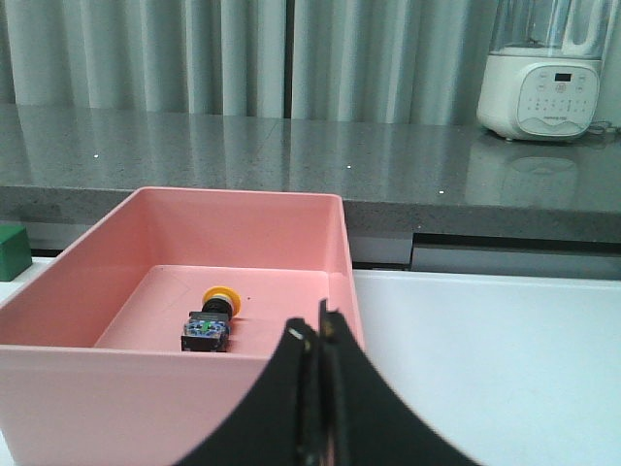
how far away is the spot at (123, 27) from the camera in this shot 113.9 centimetres
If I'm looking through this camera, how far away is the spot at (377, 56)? 114.1 centimetres
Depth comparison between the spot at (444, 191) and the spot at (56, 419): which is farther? The spot at (444, 191)
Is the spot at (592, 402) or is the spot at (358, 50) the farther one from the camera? The spot at (358, 50)
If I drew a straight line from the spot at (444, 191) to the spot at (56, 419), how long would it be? 50.0 centimetres
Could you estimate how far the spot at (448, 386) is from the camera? 41.4 centimetres
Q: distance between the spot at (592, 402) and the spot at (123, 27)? 116.9 centimetres
